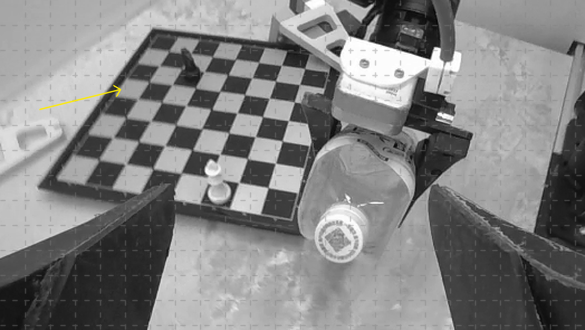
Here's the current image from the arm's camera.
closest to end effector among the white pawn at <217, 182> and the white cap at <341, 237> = white cap
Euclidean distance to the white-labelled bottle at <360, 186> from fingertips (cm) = 15
